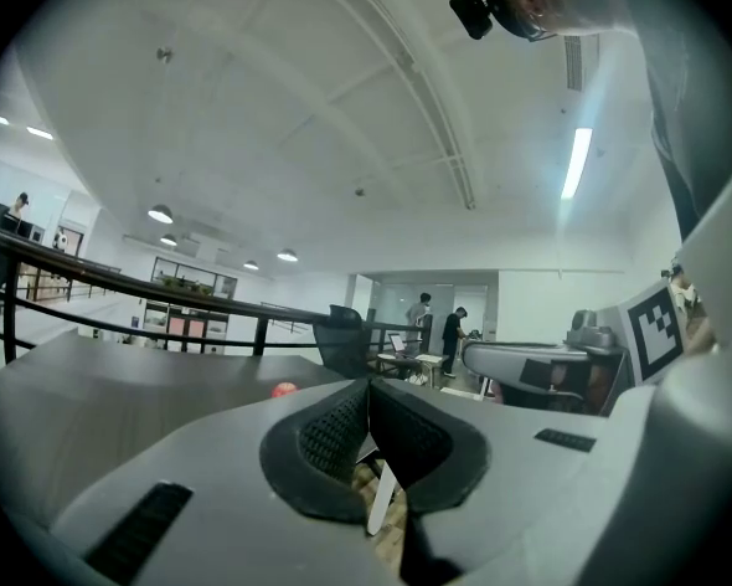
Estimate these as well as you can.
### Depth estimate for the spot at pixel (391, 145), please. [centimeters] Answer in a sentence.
The range from the camera to the spot at pixel (391, 145) is 236.5 cm.

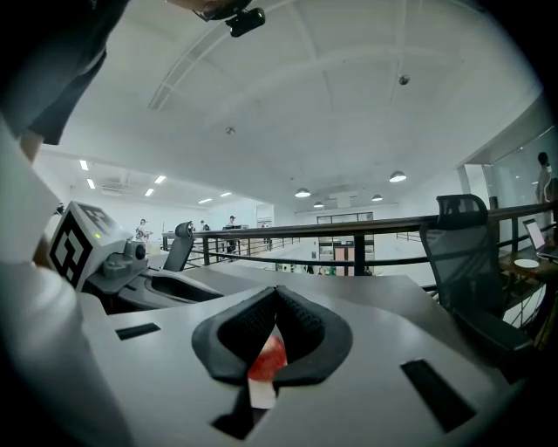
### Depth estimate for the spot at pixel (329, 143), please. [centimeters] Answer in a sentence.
The range from the camera to the spot at pixel (329, 143) is 329.2 cm.

